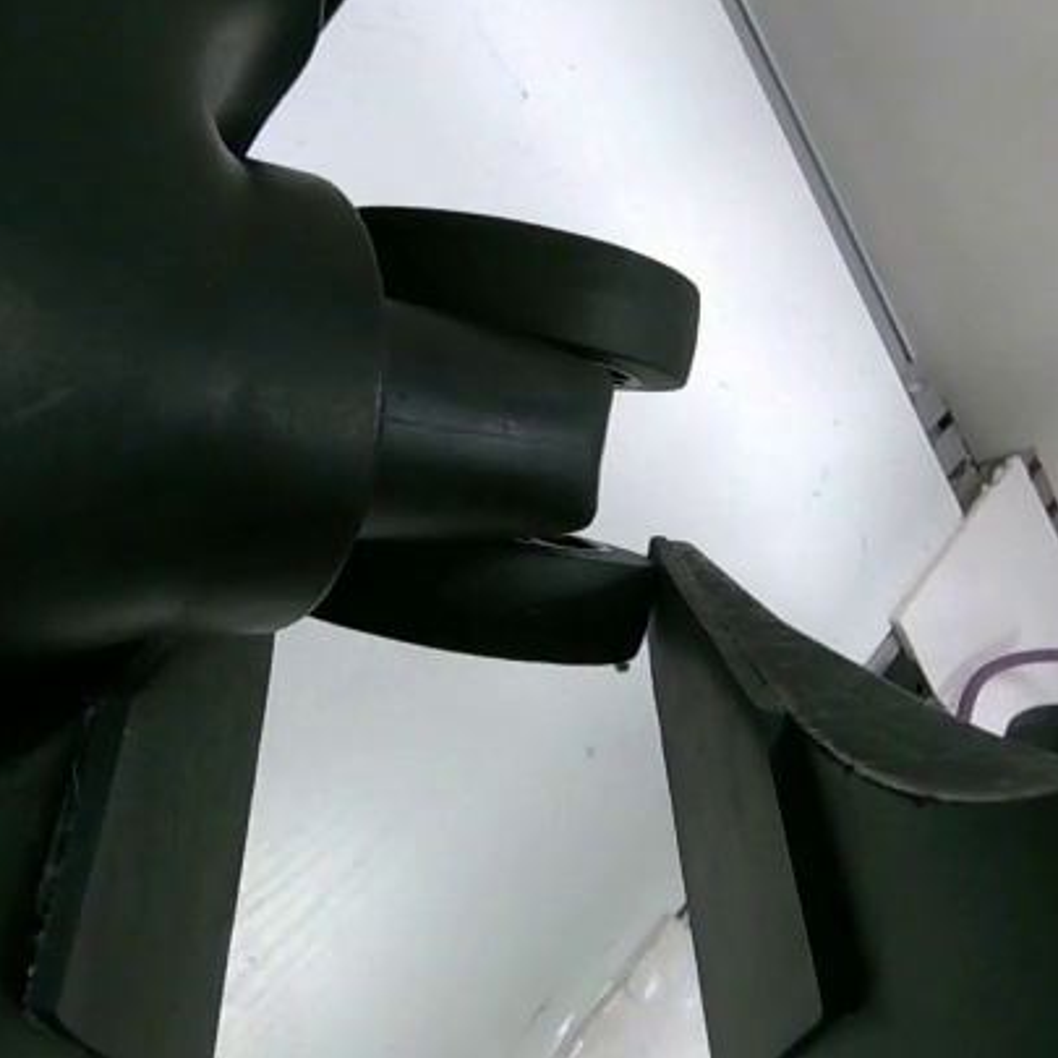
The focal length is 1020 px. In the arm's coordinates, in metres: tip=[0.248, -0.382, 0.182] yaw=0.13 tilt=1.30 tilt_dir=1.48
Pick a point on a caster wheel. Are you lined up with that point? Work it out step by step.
Caster wheel: at (536, 304)
Where the gripper would land, going straight down: (467, 551)
Offset right in the picture ≈ -0.012 m (measured parallel to the ground, though from here the point appears right of the landing spot)
Offset up in the picture ≈ 0.024 m
Picture right, in the arm's axes = (cos(yaw), sin(yaw)) = (cos(0.13), sin(0.13)) = (0.992, 0.130)
Picture up, in the arm's axes = (-sin(yaw), cos(yaw)) = (-0.130, 0.992)
Move = offset right × picture right + offset up × picture up = -0.012 × (0.992, 0.130) + 0.024 × (-0.130, 0.992) = (-0.015, 0.022) m
New position = tip + move = (0.248, -0.382) + (-0.015, 0.022) = (0.233, -0.360) m
Length of the move = √((-0.015)² + 0.022²) = 0.027 m
Lined up (within 0.02 m)? 0.027 ≥ 0.02, so no
